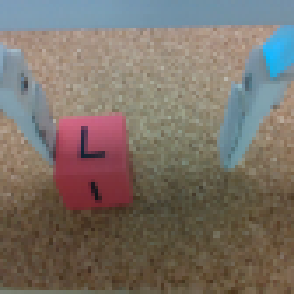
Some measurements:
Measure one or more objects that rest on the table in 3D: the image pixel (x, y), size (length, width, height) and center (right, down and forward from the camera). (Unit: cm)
- red letter cube: [92, 152]; [3.6, 3.5, 3.7]; [-2.6, 0.9, 19.4] cm

